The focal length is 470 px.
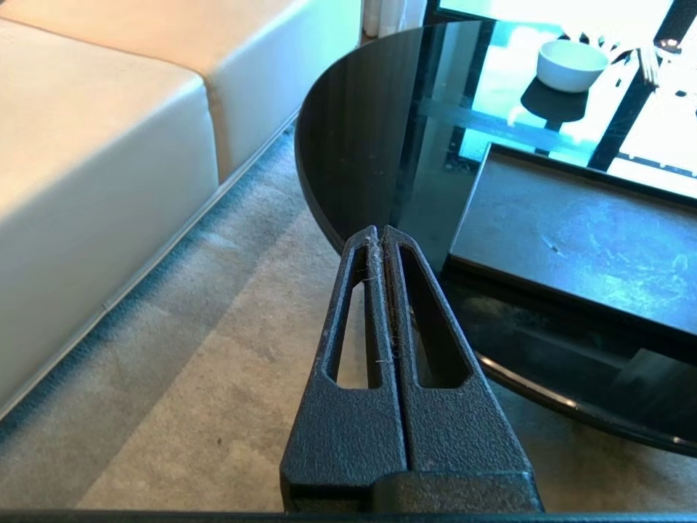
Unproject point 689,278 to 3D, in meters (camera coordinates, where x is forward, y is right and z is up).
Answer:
(0.526, 0.376, -0.019)

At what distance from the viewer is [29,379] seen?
0.693m

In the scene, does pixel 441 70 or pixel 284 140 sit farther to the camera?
pixel 284 140

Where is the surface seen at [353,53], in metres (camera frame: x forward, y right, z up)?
(0.887, 0.008, 0.384)

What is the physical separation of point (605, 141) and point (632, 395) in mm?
460

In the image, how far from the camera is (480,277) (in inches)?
20.03

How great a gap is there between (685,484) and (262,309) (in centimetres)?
84.1

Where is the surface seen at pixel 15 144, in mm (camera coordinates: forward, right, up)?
(649, -462, 163)

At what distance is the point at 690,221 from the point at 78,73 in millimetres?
967

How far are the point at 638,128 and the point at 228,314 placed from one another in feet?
2.716

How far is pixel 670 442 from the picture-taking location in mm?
399

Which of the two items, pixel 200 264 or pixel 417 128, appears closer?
pixel 417 128

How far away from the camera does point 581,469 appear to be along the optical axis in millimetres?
820

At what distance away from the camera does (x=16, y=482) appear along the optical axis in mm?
735

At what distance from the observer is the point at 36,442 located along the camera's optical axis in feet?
2.567

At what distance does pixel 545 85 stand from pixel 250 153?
65.9 centimetres

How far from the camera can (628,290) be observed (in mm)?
508

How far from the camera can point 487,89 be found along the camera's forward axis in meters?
0.829

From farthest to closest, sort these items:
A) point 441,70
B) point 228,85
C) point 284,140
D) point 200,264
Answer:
point 284,140 → point 200,264 → point 228,85 → point 441,70

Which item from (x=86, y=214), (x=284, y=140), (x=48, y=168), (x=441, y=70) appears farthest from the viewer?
(x=284, y=140)

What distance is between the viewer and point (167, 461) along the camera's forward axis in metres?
0.775

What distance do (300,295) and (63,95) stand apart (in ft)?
1.885

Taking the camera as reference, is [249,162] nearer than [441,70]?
No
